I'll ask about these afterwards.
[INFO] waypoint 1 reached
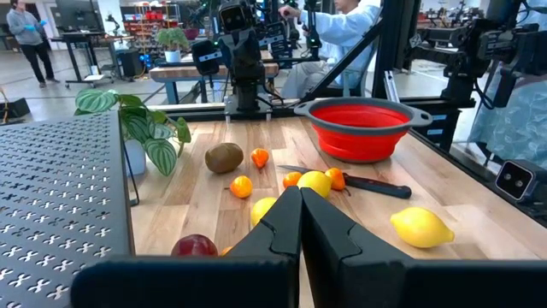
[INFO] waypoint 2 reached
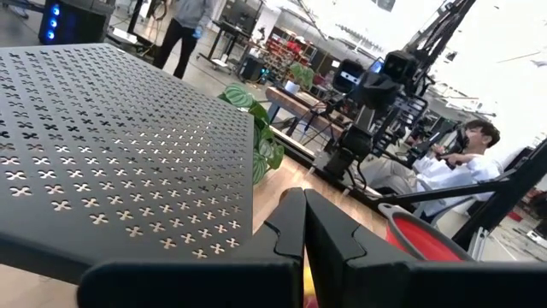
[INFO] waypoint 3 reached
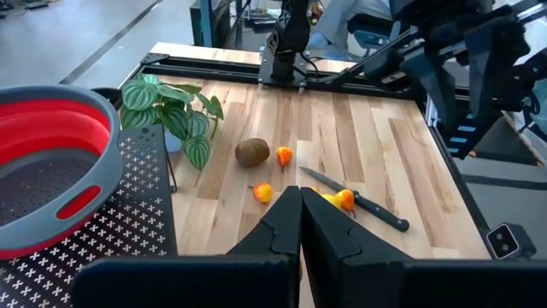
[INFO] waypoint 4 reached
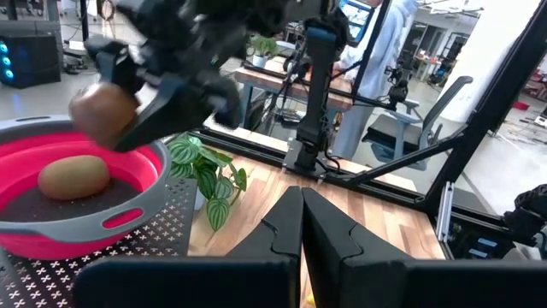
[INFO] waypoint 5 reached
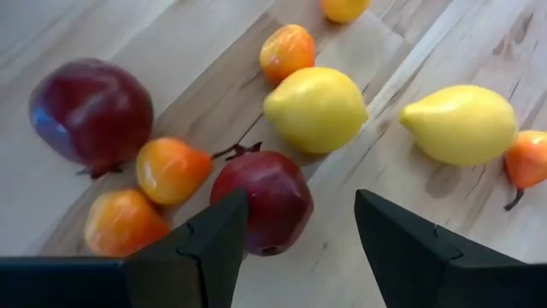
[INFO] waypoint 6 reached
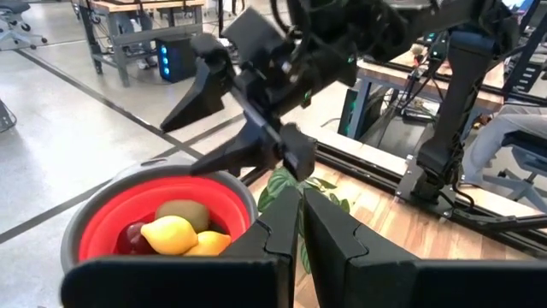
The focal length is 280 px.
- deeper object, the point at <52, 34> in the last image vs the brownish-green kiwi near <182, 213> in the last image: The point at <52, 34> in the last image
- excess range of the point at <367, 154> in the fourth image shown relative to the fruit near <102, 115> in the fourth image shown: 212 cm
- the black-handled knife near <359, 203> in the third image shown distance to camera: 49 cm
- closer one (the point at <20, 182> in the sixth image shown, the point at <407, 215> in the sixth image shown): The point at <407, 215> in the sixth image shown
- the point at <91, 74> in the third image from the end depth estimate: 343 cm
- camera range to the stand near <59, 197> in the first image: 16 cm
